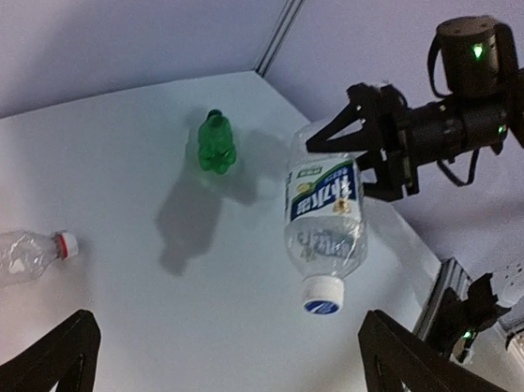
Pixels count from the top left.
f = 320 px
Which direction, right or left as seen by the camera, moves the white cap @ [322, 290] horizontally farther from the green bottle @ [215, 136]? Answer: right
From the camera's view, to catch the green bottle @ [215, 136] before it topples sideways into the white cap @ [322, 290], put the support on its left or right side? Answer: right
